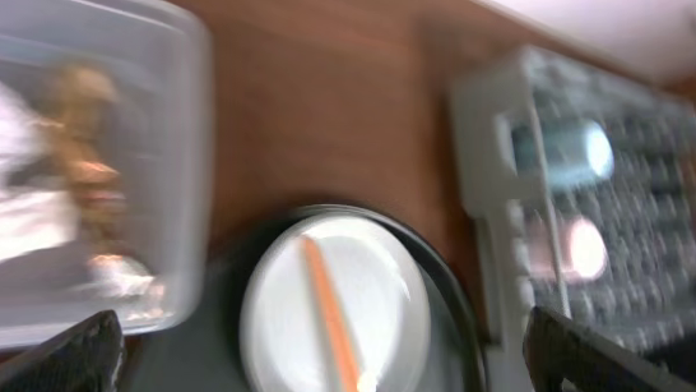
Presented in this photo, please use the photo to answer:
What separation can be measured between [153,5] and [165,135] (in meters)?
0.094

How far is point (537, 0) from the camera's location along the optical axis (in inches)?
24.59

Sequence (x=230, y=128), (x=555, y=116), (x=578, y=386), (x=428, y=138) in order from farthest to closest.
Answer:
(x=555, y=116)
(x=428, y=138)
(x=230, y=128)
(x=578, y=386)

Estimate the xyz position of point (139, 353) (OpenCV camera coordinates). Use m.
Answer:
(-0.147, 0.111, 0.286)

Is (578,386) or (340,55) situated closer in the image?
(578,386)

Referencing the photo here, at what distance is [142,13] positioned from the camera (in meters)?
0.235

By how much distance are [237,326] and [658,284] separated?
69.2 cm

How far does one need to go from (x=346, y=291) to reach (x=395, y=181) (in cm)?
13.6

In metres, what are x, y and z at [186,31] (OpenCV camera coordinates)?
(-0.096, -0.098, 0.238)

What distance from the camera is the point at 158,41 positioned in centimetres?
25.9

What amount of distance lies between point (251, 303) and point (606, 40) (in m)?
0.779

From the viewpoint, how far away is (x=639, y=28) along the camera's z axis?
0.720m

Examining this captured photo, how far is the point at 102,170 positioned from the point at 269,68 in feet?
0.610

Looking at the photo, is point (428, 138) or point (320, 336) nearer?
point (320, 336)

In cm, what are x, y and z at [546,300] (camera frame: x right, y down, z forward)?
(20.3, 10.7, 43.6)

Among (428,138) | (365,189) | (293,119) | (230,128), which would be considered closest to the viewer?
(230,128)

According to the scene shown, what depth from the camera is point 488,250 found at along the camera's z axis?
0.489 m

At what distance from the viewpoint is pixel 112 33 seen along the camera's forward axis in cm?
25.9

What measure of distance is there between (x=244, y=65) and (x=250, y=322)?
22.6cm

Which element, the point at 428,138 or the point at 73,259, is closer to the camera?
the point at 73,259

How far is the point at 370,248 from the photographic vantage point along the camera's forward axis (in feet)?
1.346

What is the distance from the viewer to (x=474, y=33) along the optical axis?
0.590 metres

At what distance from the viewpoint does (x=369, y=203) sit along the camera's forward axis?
0.432 m
